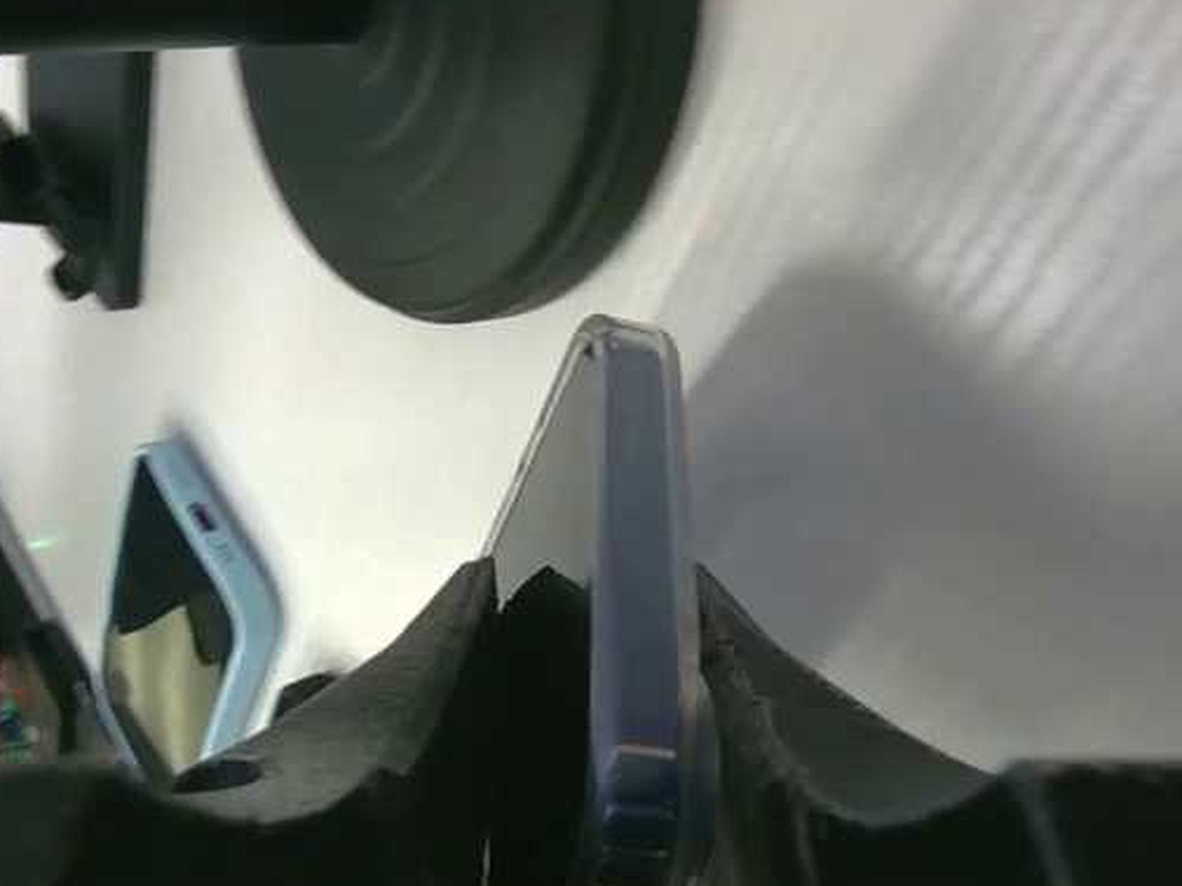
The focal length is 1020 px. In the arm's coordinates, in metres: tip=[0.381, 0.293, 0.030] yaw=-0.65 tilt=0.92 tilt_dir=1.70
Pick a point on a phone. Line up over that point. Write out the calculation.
Phone: pixel (641, 605)
Going straight down, the gripper lands at: (688, 538)
Error right in the picture ≈ 0.038 m, ignoring height (the point only appears left of the landing spot because of the viewpoint)
Error up in the picture ≈ 0.018 m, ignoring height (the point only appears below the landing spot because of the viewpoint)
Picture right, in the arm's axes = (cos(yaw), sin(yaw)) = (cos(-0.65), sin(-0.65)) = (0.796, -0.605)
Picture up, in the arm's axes = (-sin(yaw), cos(yaw)) = (0.605, 0.796)
Move = error right × picture right + error up × picture up = 0.038 × (0.796, -0.605) + 0.018 × (0.605, 0.796) = (0.041, -0.009) m
New position = tip + move = (0.381, 0.293) + (0.041, -0.009) = (0.422, 0.284) m
Length of the move = √(0.041² + (-0.009)²) = 0.042 m
Lined up before moving (within 0.02 m)? 0.042 ≥ 0.02, so no
